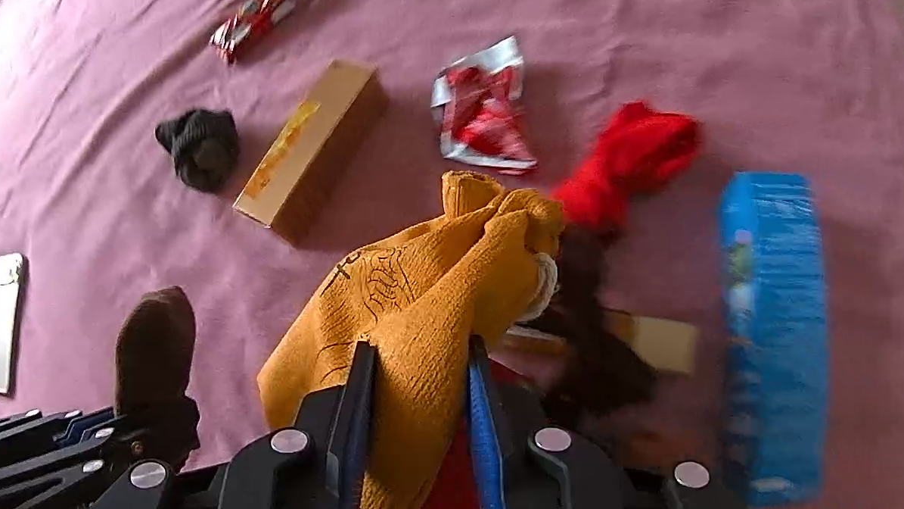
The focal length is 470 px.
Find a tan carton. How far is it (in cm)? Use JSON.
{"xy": [312, 151], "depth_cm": 27.4}
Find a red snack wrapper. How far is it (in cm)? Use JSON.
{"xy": [260, 19], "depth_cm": 36.2}
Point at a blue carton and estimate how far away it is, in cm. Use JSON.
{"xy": [775, 325], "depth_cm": 17.2}
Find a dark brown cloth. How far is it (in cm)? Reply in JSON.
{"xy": [600, 341], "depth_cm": 19.7}
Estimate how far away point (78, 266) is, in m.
0.340
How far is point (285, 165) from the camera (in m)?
0.275
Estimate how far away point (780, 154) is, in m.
0.237
